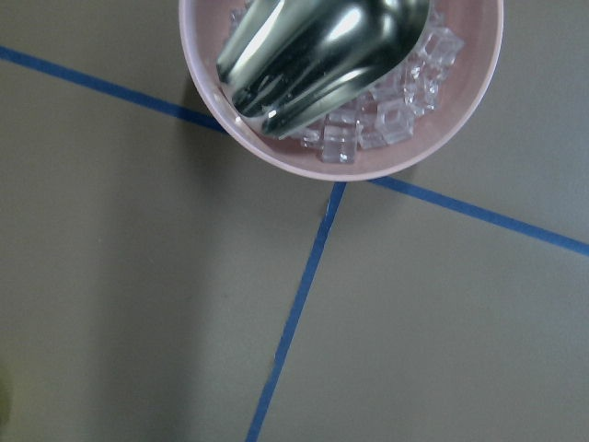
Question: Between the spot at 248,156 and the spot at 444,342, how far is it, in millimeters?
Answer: I'd say 244 mm.

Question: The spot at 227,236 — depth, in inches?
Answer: I'd estimate 14.5 in.

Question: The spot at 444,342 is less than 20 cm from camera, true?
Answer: nope

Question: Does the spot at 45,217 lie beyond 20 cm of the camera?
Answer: yep

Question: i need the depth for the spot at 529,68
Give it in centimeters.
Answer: Roughly 36.7 cm from the viewpoint.

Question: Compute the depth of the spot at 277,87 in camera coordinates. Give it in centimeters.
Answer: The depth is 29.2 cm.

